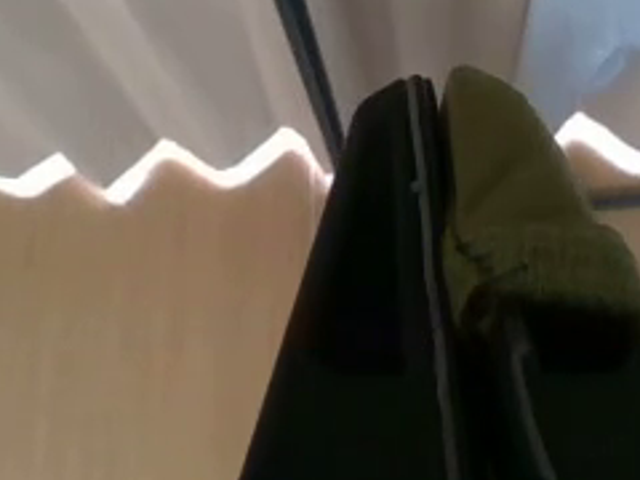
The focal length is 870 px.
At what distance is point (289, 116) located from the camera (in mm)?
1285

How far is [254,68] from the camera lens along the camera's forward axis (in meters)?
1.141

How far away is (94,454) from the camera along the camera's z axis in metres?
1.314

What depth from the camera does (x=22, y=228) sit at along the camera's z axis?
1.445m

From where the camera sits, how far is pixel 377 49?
3.516ft

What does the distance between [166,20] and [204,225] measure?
491mm

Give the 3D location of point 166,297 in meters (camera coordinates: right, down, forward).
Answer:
(-0.233, 0.084, 1.365)

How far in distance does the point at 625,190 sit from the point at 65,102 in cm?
79.7

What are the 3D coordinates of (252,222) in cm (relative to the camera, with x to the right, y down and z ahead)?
(-10.5, -2.9, 137.1)

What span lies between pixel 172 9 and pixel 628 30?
1.562 feet

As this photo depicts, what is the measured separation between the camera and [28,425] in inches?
53.12

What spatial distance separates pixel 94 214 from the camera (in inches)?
56.22

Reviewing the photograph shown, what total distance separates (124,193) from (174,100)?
338 millimetres

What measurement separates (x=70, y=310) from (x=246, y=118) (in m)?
0.422

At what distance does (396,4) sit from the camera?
3.253ft

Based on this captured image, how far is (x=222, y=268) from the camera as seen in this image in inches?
53.58

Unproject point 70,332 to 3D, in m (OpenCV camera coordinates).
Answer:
(-0.379, 0.137, 1.379)

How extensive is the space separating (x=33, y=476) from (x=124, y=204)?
0.420m
